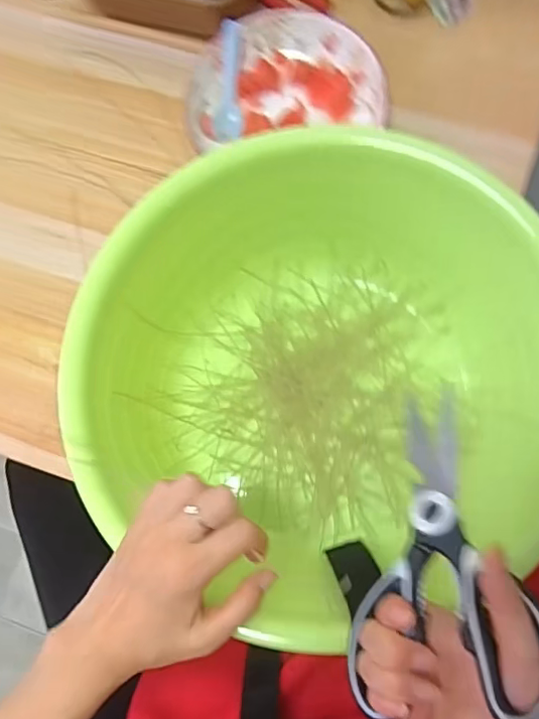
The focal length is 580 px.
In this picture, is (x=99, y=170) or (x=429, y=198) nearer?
(x=429, y=198)

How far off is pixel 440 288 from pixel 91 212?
330mm

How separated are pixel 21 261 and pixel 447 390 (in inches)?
16.18

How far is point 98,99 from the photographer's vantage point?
61.6cm

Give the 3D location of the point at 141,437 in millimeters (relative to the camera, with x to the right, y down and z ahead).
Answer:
(-98, 62, 443)

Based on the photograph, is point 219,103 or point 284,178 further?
point 219,103

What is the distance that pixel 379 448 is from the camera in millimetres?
481

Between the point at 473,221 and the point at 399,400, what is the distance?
0.490 ft

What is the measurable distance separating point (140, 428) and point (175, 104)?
32.7 cm

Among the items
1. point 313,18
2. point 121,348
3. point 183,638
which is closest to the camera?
point 183,638

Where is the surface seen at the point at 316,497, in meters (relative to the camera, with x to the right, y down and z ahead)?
(0.040, 0.117, 0.473)

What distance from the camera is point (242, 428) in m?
0.48

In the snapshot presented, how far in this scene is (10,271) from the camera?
568 millimetres

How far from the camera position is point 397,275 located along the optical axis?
1.700 ft

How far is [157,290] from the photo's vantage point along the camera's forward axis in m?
0.46

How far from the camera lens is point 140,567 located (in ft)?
0.99

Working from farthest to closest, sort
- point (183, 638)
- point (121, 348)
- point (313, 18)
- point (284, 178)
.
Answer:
point (313, 18) → point (284, 178) → point (121, 348) → point (183, 638)

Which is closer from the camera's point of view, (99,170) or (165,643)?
(165,643)

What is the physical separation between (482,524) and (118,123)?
0.50 m

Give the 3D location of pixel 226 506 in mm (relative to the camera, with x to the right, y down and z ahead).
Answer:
(-23, 78, 299)

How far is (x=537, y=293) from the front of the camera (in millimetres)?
424

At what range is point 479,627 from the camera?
26.7 cm

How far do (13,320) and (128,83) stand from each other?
0.849 ft
